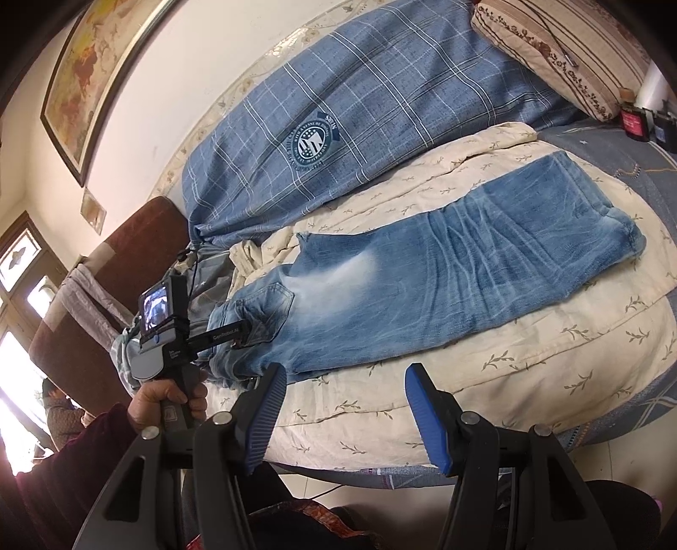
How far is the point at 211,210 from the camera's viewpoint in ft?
2.386

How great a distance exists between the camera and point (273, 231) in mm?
665

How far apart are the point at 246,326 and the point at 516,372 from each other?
0.964 feet

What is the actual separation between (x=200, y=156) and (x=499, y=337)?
919 millimetres

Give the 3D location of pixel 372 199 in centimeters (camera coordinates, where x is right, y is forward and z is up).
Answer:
(5.6, 47.9, 19.2)

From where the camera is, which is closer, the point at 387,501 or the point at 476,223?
the point at 476,223

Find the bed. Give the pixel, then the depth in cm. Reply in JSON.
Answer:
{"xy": [529, 381], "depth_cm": 14.7}

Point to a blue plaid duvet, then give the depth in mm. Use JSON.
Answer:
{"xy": [360, 106], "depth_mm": 475}

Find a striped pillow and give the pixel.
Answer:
(563, 47)

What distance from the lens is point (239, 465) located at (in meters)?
0.061

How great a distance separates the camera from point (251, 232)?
670mm

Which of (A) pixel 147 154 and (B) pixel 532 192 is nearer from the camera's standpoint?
(B) pixel 532 192

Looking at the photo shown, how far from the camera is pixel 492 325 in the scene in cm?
17.7

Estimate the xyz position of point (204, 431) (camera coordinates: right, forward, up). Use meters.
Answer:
(-0.045, 0.068, -0.044)

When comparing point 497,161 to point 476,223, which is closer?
point 476,223

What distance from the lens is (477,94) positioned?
0.340m

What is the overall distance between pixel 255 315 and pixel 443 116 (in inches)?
19.77

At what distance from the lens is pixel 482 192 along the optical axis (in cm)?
24.2

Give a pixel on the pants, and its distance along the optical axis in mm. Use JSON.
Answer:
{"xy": [444, 271], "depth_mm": 236}

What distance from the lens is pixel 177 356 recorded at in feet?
0.752

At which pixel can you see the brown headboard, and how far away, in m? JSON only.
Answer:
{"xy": [149, 236], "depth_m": 0.920}

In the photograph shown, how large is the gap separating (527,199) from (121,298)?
3.913 ft
